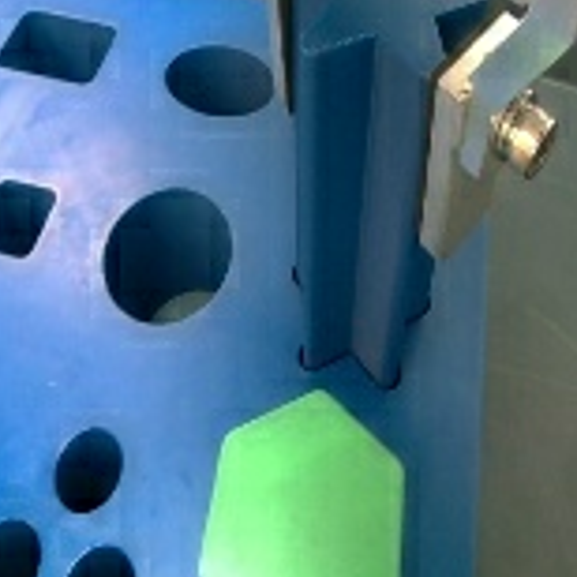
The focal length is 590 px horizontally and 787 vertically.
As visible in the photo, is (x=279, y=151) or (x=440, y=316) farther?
(x=279, y=151)

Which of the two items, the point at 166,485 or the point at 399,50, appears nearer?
the point at 399,50

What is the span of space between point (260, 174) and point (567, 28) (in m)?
0.142

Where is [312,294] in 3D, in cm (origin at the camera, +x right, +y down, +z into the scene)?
(0.7, 0.1, 15.9)

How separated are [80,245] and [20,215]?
0.038 meters

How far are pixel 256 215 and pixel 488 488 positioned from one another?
117 mm

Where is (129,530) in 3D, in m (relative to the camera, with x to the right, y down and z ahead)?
(-0.043, 0.050, 0.167)

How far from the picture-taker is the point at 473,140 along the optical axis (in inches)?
4.18

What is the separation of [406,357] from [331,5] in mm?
94

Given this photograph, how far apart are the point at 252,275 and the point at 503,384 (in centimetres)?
11.2

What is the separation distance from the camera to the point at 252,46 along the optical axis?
0.252m

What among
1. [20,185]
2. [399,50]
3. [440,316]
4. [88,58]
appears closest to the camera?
[399,50]

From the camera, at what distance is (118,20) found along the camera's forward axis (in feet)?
0.856

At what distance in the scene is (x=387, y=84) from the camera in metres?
0.117

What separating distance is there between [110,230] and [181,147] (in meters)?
0.037

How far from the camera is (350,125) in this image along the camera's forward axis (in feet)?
0.413

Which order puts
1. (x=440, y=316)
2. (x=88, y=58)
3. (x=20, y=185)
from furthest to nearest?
(x=88, y=58), (x=20, y=185), (x=440, y=316)

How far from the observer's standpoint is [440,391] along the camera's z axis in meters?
0.181

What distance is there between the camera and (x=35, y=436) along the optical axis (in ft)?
0.592

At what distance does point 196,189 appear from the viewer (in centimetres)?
21.9

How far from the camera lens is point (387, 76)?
0.116 meters

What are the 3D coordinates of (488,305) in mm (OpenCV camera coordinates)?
(89, 6, 252)

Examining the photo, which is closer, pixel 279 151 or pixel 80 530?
pixel 80 530
